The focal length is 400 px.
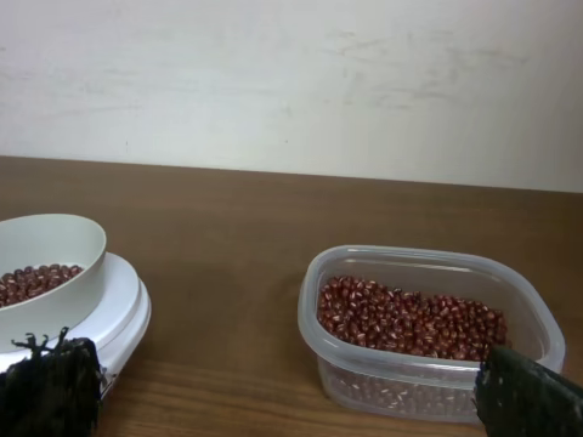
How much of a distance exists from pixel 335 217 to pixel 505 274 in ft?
0.810

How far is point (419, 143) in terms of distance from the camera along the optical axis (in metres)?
0.582

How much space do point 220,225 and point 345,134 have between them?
0.238 m

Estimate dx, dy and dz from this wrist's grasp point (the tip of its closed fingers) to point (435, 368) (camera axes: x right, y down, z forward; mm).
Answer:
(78, 47, 119)

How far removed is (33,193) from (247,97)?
0.332 m

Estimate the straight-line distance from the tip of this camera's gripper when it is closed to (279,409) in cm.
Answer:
20.1

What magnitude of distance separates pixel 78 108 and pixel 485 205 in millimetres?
631

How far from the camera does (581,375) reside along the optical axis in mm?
299

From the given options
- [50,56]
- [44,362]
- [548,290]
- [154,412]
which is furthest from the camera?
[50,56]

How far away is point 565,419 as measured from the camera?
66 mm

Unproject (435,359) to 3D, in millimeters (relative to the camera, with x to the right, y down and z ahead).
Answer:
(80, 78, 217)

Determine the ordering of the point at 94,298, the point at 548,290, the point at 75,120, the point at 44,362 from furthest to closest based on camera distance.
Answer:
the point at 75,120, the point at 548,290, the point at 94,298, the point at 44,362

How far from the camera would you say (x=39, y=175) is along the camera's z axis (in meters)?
0.608

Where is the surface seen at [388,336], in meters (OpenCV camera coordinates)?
(0.067, 0.082, 0.273)

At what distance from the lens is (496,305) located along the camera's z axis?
0.297 m

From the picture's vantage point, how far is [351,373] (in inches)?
9.38

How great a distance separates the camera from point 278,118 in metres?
0.590

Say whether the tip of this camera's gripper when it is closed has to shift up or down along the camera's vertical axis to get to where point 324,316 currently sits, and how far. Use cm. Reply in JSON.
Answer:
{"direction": "down", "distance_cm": 3.3}

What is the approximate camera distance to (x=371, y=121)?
0.575m

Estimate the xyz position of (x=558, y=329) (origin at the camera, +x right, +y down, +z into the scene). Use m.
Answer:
(0.164, 0.068, 0.239)

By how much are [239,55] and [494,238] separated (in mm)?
415

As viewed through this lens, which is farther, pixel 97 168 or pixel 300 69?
pixel 97 168

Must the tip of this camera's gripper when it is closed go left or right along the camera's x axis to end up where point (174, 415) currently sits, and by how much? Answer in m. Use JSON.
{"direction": "left", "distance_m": 0.080}

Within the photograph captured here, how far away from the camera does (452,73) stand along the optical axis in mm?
529

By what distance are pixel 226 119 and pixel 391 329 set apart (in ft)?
1.410

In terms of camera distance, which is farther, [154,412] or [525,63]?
[525,63]

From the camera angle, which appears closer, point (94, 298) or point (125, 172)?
point (94, 298)
